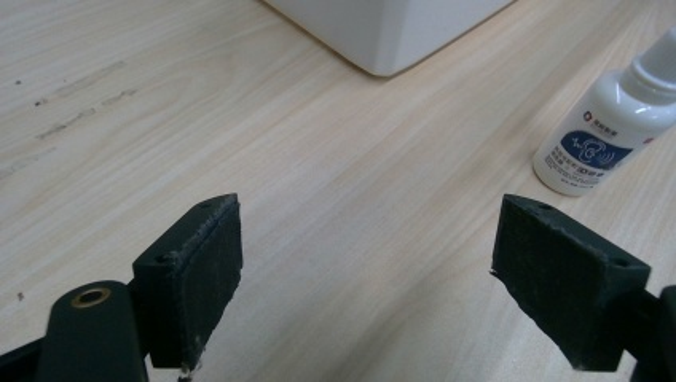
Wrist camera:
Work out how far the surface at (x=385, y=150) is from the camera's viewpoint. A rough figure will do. Around 18 centimetres.
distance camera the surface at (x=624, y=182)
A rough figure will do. Maybe 17 centimetres.
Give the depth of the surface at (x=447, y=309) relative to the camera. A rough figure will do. It's roughly 14 centimetres from the lens.
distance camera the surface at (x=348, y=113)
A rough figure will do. About 19 centimetres.
